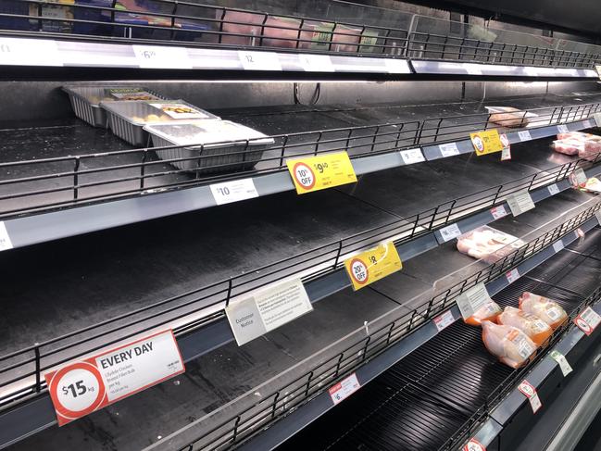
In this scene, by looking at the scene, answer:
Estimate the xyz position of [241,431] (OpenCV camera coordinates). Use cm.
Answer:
(-13, 44, 103)

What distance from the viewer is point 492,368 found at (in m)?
2.03

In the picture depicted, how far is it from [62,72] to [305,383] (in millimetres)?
830

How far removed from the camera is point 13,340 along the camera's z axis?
0.86m

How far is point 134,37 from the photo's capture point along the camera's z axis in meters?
0.95

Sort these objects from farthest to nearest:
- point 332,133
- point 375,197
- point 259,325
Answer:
point 375,197
point 332,133
point 259,325

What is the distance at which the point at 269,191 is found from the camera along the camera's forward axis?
100cm

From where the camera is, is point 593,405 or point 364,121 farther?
point 593,405

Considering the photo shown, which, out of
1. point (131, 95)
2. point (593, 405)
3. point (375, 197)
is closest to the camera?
point (131, 95)

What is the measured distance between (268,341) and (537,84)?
303cm

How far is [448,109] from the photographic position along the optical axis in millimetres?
2328

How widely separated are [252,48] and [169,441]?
845 millimetres

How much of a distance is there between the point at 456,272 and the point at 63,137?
1.44m

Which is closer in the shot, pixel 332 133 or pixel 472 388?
pixel 332 133

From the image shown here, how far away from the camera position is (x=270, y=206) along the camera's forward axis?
1627 mm

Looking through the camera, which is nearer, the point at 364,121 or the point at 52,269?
the point at 52,269

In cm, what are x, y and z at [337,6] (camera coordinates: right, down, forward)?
(10, -62, 137)

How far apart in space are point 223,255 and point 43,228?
0.60 metres

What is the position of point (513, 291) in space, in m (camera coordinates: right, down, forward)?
(1.18, 0.36, 2.67)

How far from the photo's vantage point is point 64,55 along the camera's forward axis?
77cm

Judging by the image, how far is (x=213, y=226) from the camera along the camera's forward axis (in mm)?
1435

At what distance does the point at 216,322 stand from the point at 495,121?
1523mm

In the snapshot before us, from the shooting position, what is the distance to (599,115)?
2701mm
